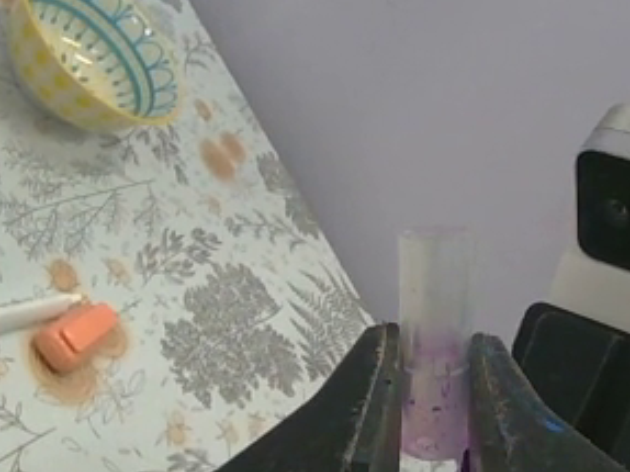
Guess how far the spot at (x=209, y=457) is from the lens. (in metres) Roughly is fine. The camera is 0.50 metres from the spot at (x=209, y=457).
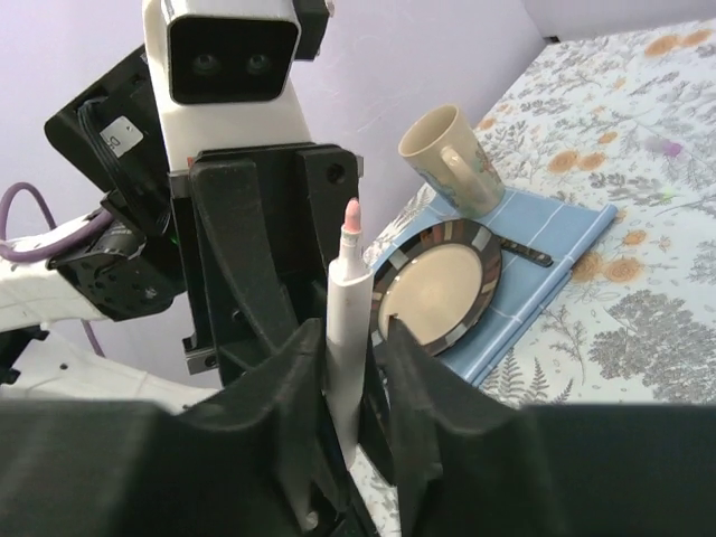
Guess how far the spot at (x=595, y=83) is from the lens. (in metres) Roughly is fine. The camera is 0.62 metres from the spot at (x=595, y=83).
